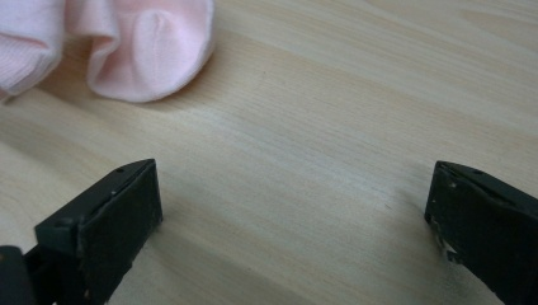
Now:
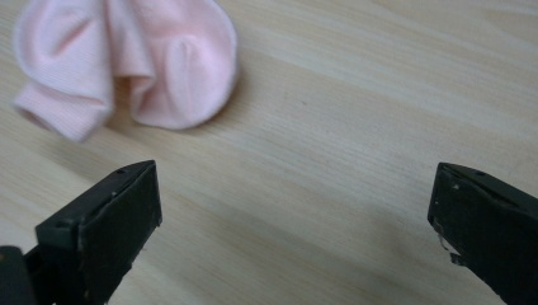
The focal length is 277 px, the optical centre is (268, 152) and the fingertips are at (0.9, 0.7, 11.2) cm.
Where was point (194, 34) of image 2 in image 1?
[170, 11]
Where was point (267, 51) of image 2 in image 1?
[245, 32]
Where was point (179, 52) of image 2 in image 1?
[150, 22]
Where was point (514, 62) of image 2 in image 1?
[493, 56]
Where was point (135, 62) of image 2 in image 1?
[96, 21]
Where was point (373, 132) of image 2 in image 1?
[355, 113]
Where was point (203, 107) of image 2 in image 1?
[172, 78]
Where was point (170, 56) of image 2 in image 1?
[140, 24]
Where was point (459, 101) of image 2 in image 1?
[443, 87]
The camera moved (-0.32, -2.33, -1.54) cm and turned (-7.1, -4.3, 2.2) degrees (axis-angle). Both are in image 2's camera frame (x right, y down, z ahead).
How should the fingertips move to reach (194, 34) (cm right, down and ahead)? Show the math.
Match in image 1: (170, 11)
Lens distortion: small
Corrected for the turn = (170, 11) rotated by (7.1, 4.3, -2.2) degrees = (180, -27)
Parallax in y = -27 - 34 = -61 px
Pixels from centre = -27 - 152 = -179 px
Depth = (focal length * move down - pixels from centre * move ahead) / parallax = (277 * (-2.33) - (-179) * (-1.54)) / (-61) = (-645.41 - 275.66) / (-61) = -921.07 / (-61) = 15.1 cm
Right of the camera = (x - centre x) * depth / focal length = (194 - 268) * 15.1 / 277 = -4.0 cm
Down from the camera = (y - centre y) * depth / focal length = (34 - 152) * 15.1 / 277 = -6.4 cm
From the fingertips = (right, down, depth) - fingertips = (-4.0, -6.4, 15.1) - (0.9, 0.7, 11.2) = (-4.9, -7.1, 3.9) cm
Between the fingers? no
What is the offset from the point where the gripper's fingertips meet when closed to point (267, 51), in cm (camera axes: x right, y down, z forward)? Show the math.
Match in image 1: (245, 32)
Lens distortion: small
Corrected for the turn = (245, 32) rotated by (7.1, 4.3, -2.2) degrees = (260, -10)
Parallax in y = -10 - 51 = -61 px
Pixels from centre = -10 - 152 = -162 px
Depth = (focal length * move down - pixels from centre * move ahead) / parallax = (277 * (-2.33) - (-162) * (-1.54)) / (-61) = (-645.41 - 249.48) / (-61) = -894.89 / (-61) = 14.7 cm
Right of the camera = (x - centre x) * depth / focal length = (267 - 268) * 14.7 / 277 = -0.1 cm
Down from the camera = (y - centre y) * depth / focal length = (51 - 152) * 14.7 / 277 = -5.4 cm
From the fingertips = (right, down, depth) - fingertips = (-0.1, -5.4, 14.7) - (0.9, 0.7, 11.2) = (-1.0, -6.1, 3.5) cm
Between the fingers? no
